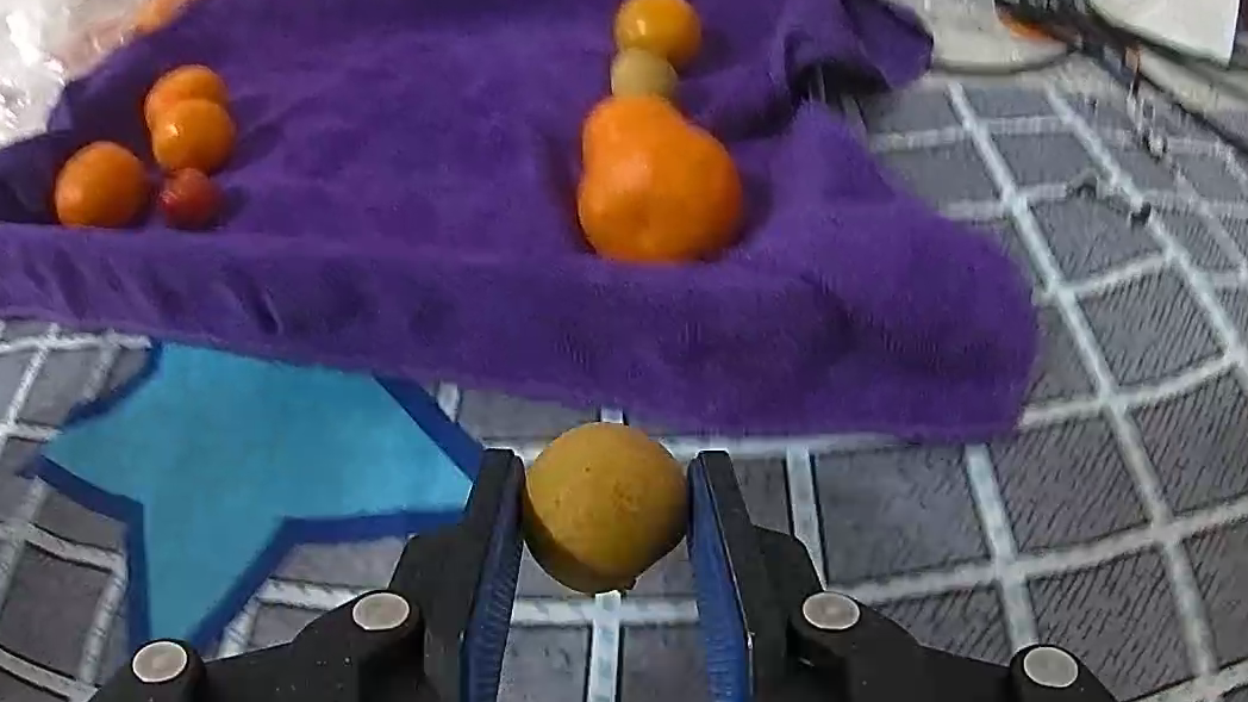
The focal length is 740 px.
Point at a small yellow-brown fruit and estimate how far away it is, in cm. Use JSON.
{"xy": [606, 507], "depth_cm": 10.3}
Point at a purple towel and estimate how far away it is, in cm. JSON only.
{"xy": [449, 143], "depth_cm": 25.6}
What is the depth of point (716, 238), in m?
0.178
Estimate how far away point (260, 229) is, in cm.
23.5
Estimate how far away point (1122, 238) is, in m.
0.183
